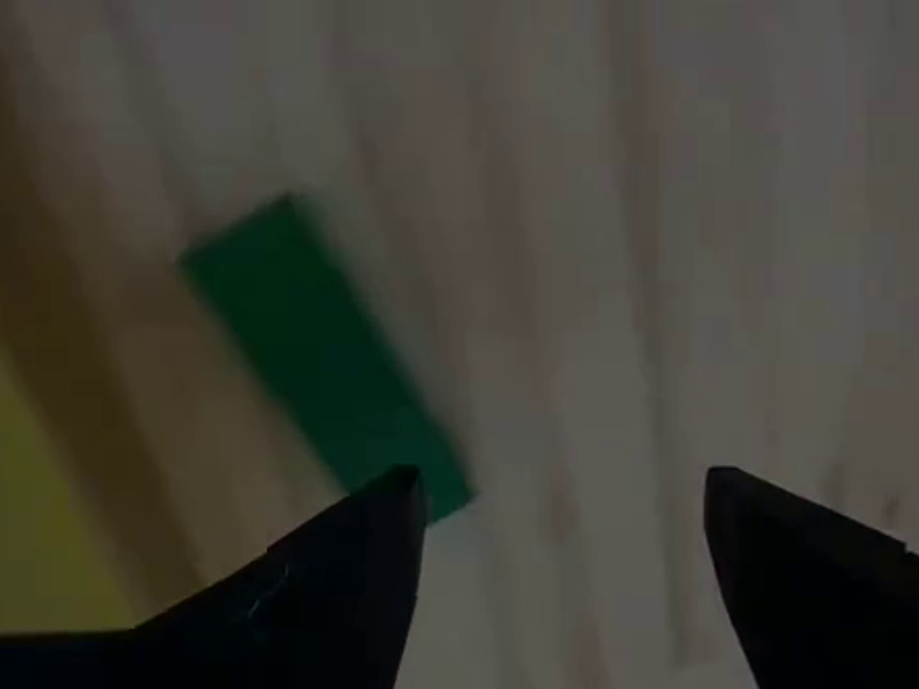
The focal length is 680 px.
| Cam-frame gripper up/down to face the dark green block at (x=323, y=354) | Up. |
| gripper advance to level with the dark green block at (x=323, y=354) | 1.5 inches. |
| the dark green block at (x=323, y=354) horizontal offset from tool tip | Left: 1.9 inches. |
